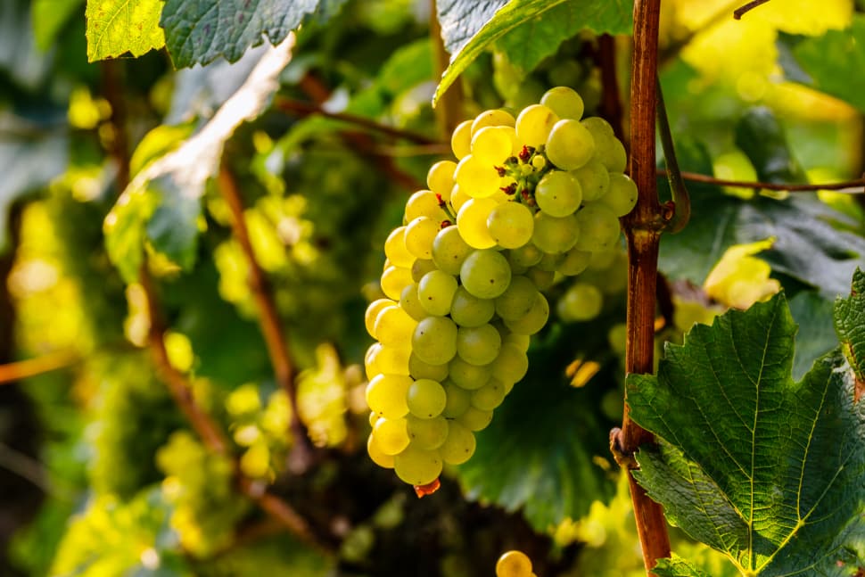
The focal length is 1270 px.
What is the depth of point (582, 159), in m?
0.331
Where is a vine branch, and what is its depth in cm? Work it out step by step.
Position in the image: (268, 321)
Edges: (223, 166), (306, 468)
Apparent span = sqrt((306 - 223)^2 + (468 - 166)^2) = 313 px
Real span ≈ 15.4 cm
Distance = focal length * real span / apparent span = 1270 * 15.4 / 313 = 62.5 cm
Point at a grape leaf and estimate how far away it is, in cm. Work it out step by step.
Position in the image: (185, 176)
Edges: (118, 265), (292, 35)
Apparent span = sqrt((292 - 118)^2 + (265 - 35)^2) = 288 px
Real span ≈ 11.3 cm
Distance = focal length * real span / apparent span = 1270 * 11.3 / 288 = 49.8 cm
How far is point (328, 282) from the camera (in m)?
0.623
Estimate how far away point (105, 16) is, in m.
0.367
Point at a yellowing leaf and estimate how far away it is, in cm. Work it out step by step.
Position in the image: (742, 276)
Edges: (712, 298), (773, 242)
Apparent span = sqrt((773 - 712)^2 + (298 - 242)^2) = 83 px
Real span ≈ 3.2 cm
Distance = focal length * real span / apparent span = 1270 * 3.2 / 83 = 49.0 cm
